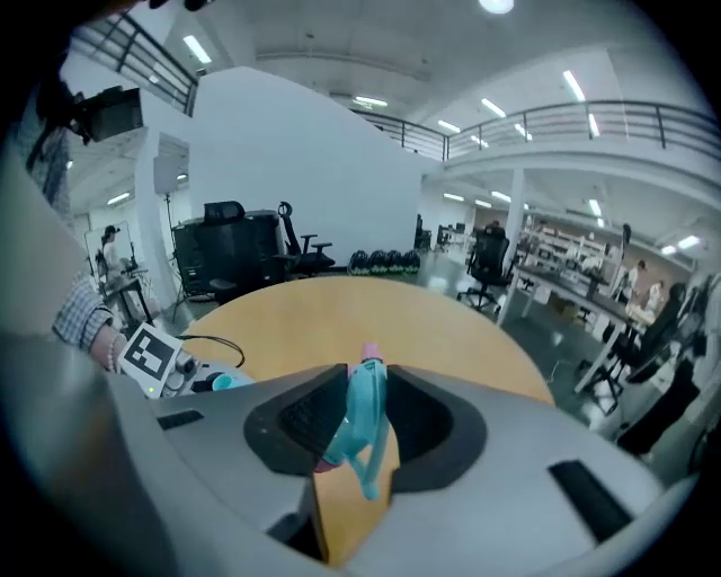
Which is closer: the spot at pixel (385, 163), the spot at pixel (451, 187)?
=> The spot at pixel (385, 163)
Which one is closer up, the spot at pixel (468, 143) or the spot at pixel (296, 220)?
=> The spot at pixel (296, 220)
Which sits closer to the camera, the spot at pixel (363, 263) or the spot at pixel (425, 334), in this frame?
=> The spot at pixel (425, 334)
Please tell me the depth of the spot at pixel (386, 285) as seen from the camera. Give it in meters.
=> 0.76 m
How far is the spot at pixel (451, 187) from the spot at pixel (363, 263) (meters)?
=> 4.02 m
